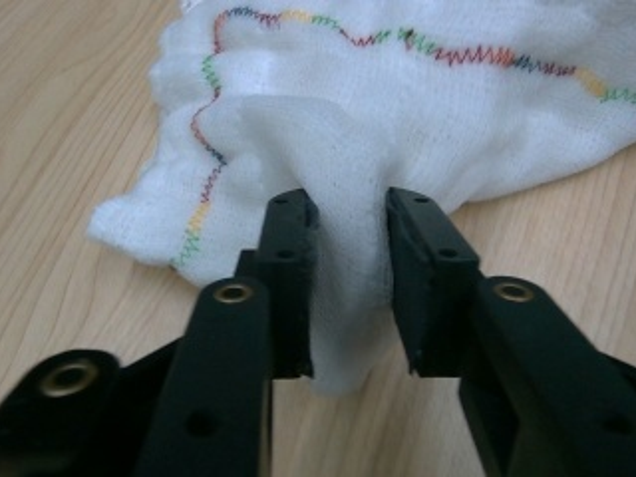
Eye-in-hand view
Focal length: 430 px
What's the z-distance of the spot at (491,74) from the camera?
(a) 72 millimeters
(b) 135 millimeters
(b)
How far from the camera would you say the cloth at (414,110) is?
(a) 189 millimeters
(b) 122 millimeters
(b)
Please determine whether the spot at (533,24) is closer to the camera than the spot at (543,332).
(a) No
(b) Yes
(a)
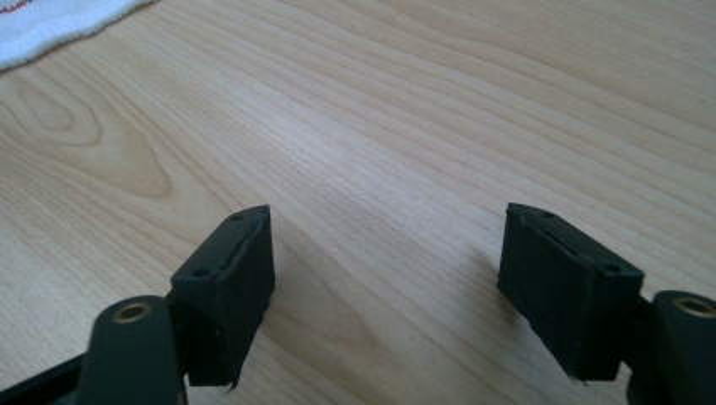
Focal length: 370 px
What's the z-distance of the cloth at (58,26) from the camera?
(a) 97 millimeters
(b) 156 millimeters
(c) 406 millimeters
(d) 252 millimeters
(b)
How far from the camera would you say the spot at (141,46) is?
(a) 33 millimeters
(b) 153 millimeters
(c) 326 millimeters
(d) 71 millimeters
(b)
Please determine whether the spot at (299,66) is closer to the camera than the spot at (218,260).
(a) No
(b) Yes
(a)
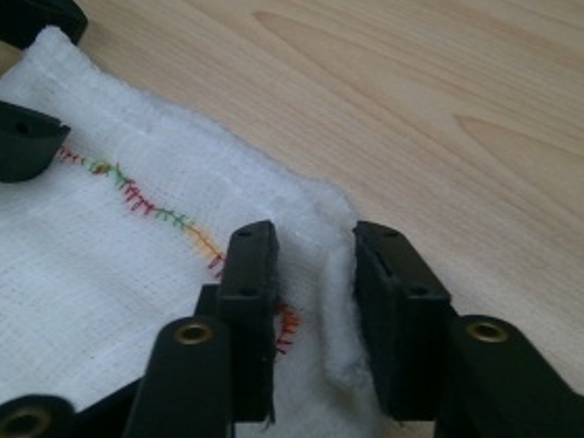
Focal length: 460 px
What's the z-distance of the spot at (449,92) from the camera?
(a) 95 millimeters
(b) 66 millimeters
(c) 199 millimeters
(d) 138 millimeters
(d)
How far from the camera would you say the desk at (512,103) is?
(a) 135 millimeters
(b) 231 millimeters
(a)
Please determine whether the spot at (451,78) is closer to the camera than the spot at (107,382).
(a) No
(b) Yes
(a)
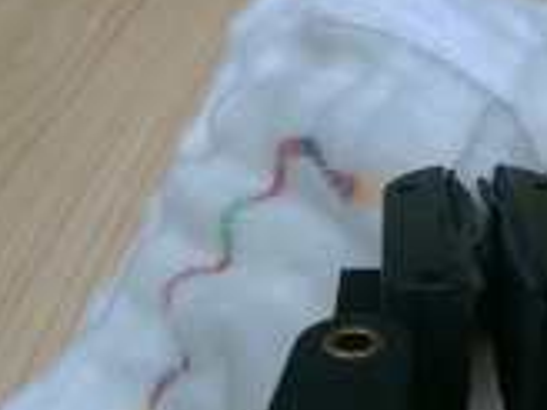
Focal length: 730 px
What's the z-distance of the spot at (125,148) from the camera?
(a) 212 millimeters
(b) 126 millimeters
(a)
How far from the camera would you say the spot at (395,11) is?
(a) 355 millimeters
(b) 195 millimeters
(b)
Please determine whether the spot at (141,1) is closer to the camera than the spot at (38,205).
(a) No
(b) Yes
(a)
